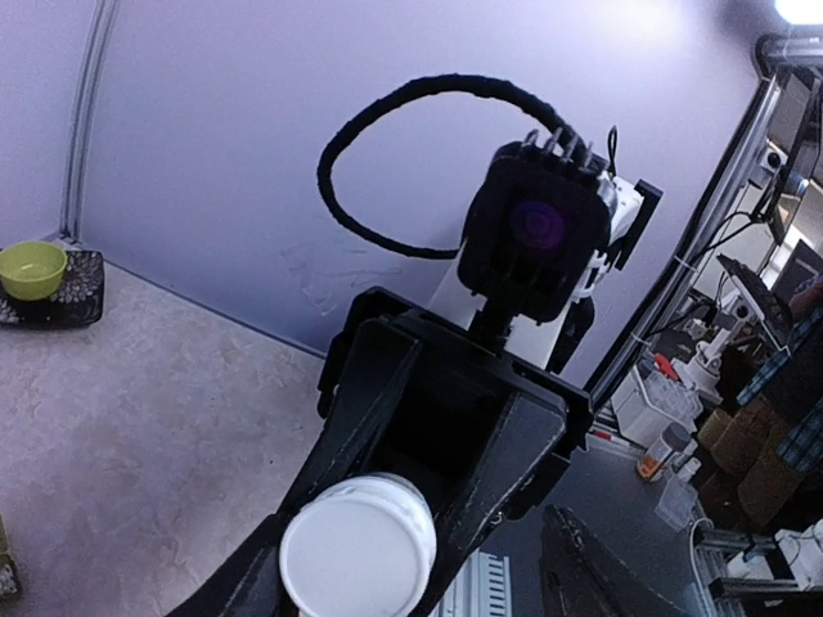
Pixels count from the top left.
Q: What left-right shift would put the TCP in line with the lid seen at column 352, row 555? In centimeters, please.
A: The TCP must translate sideways to align with the lid seen at column 352, row 555, by 1.3 cm to the left.
